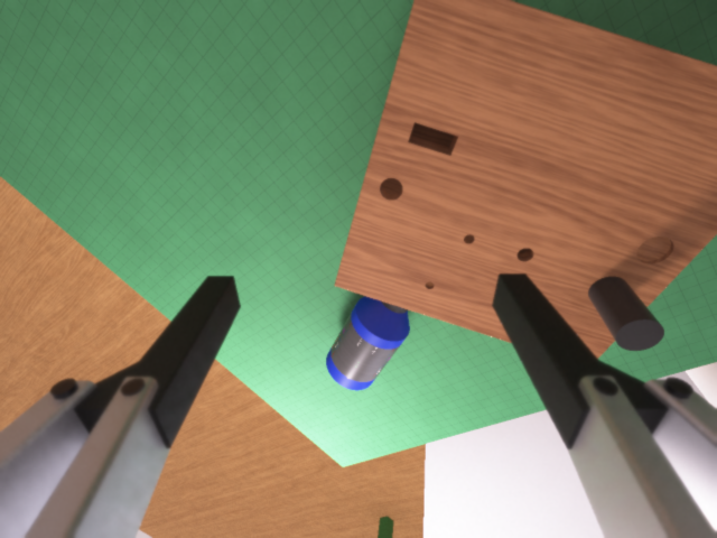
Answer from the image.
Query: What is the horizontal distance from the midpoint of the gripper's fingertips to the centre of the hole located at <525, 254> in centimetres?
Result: 9.6
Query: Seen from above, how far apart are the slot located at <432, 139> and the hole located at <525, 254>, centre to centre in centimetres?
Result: 9.5
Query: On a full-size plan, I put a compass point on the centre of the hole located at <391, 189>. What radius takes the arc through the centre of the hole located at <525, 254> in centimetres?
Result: 9.6
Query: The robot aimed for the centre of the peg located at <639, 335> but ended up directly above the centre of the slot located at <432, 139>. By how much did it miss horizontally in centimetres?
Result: 15.2
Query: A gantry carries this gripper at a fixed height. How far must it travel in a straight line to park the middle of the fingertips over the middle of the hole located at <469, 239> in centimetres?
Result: 6.0
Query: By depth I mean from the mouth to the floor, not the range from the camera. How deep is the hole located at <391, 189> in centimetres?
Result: 1.0
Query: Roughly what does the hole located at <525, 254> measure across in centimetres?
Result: 1.0
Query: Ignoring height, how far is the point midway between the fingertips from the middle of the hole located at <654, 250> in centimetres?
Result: 16.0
